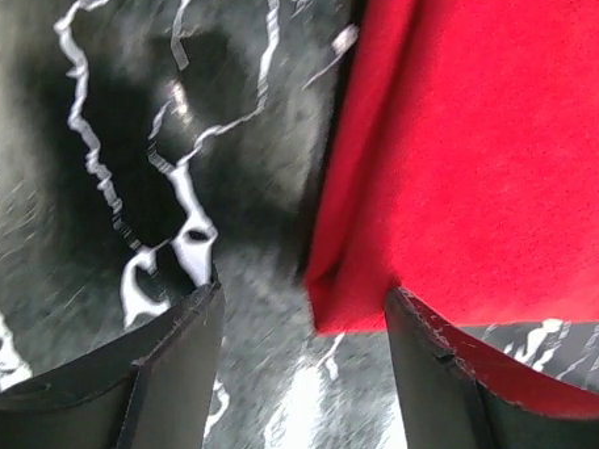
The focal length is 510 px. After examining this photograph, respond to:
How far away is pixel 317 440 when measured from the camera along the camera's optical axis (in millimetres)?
195

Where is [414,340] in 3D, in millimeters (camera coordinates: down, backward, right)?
(27, -118, 27)

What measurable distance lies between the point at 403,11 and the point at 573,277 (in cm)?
11.2

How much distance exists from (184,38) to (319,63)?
0.115 feet

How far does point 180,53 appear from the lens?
0.122 meters

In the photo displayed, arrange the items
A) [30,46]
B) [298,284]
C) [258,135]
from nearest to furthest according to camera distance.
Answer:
[30,46] → [258,135] → [298,284]

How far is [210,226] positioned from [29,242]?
4.5 centimetres

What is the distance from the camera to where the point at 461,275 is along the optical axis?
0.518 feet

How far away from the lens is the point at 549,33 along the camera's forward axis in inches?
5.57

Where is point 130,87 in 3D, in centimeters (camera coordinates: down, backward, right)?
(-3.2, -12.1, -3.9)

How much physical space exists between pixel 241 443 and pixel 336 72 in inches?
5.11

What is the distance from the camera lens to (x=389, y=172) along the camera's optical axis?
14.1 centimetres

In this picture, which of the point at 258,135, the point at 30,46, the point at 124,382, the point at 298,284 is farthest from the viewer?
the point at 298,284

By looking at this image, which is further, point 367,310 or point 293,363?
point 293,363

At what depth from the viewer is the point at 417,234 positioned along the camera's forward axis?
0.486ft

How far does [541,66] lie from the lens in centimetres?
14.5

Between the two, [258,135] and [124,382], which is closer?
[124,382]

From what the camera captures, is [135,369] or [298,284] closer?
[135,369]

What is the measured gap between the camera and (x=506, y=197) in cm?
15.5

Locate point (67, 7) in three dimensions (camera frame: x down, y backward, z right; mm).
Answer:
(-46, -110, -49)

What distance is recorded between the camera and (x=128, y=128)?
0.408 feet

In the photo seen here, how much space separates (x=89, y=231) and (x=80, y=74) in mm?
39
